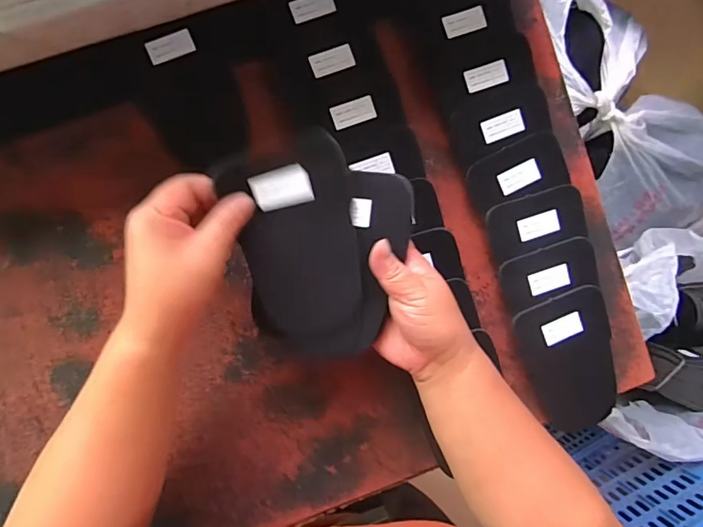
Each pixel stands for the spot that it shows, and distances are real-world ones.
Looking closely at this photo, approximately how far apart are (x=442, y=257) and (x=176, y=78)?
29.7 cm

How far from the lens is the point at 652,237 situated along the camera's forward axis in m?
0.95

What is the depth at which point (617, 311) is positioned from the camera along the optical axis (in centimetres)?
49.1

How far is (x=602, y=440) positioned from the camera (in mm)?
1058

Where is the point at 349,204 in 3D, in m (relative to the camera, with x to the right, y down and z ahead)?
(-0.002, -0.045, 0.358)

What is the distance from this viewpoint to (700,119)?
1079 millimetres

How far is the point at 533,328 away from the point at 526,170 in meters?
0.15

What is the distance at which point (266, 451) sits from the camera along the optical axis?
0.45m

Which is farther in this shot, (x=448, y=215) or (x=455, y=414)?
(x=448, y=215)

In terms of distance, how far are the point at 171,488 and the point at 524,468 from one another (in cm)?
30.8

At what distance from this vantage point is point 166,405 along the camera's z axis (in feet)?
1.11

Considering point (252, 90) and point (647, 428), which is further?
point (647, 428)

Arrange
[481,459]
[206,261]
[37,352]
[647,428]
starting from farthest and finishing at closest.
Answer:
[647,428] > [37,352] > [481,459] > [206,261]

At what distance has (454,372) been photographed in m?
0.37

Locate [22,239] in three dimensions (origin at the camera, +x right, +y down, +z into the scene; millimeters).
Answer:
(-297, -22, 424)

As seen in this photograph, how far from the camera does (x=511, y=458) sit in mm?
361

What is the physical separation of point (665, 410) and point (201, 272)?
103.2 cm

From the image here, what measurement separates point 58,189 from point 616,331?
0.56 meters

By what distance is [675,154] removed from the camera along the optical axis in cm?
103.2

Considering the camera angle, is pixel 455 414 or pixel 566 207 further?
pixel 566 207

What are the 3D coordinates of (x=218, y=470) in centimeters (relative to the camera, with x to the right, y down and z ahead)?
(-12.4, 19.4, 44.3)

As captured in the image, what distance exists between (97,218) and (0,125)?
114 millimetres

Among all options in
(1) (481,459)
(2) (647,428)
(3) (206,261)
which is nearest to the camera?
(3) (206,261)
